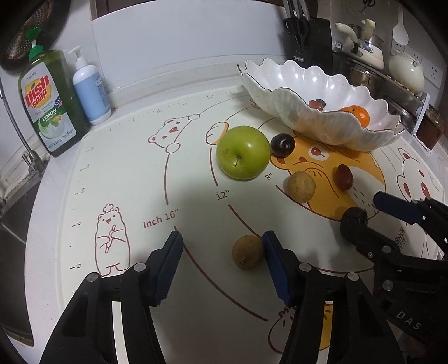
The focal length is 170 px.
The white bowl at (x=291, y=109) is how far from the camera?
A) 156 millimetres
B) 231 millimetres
A
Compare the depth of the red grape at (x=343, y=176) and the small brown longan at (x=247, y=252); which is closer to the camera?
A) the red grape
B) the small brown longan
B
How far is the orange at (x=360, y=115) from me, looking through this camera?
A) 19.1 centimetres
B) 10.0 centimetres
A
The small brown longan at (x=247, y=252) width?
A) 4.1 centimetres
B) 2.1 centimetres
B
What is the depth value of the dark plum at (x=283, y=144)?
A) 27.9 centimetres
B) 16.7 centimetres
B
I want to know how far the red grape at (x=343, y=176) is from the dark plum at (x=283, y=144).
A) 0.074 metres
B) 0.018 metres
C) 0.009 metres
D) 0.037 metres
A
